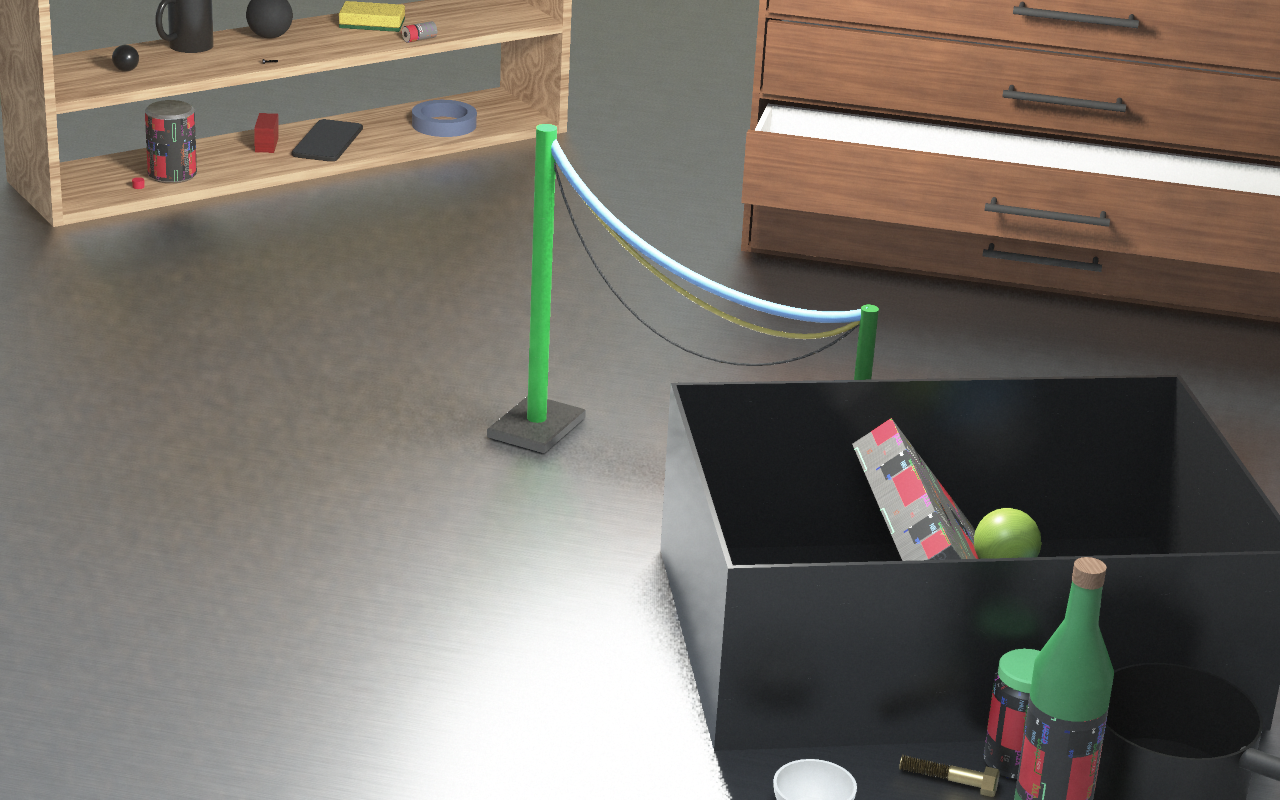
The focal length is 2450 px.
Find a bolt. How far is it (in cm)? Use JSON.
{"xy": [954, 774], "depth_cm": 247.4}
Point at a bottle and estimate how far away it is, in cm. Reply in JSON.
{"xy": [1068, 699], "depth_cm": 232.4}
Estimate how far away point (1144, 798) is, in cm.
241.7
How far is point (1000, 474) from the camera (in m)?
2.875
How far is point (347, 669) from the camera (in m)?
2.616
